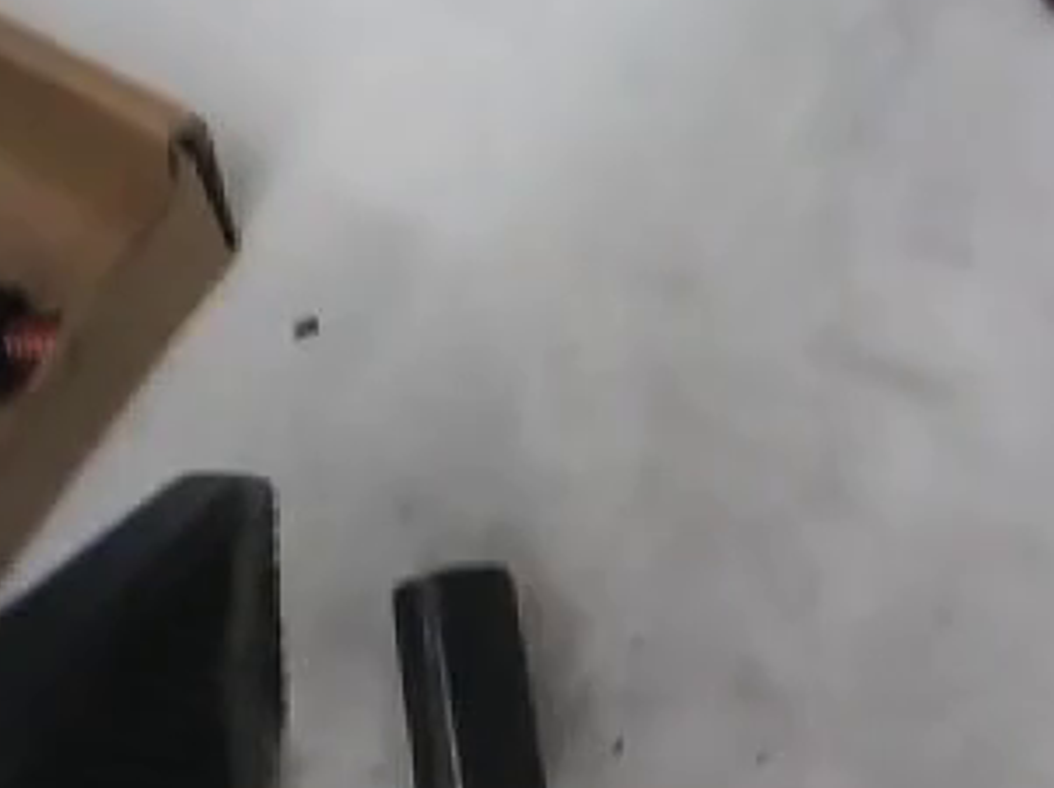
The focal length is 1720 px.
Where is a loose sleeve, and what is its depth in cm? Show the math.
Location: (467, 698)
Endpoints: (403, 704), (532, 688)
Span in pixels = sqrt((532 - 403)^2 + (704 - 688)^2) = 130 px
Actual span ≈ 1.7 cm
Depth = focal length * actual span / span in pixels = 1720 * 1.7 / 130 = 22.5 cm
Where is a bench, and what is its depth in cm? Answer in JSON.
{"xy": [835, 264], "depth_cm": 28.7}
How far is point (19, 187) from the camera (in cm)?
28.0
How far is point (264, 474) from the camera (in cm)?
26.4
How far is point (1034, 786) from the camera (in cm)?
25.0
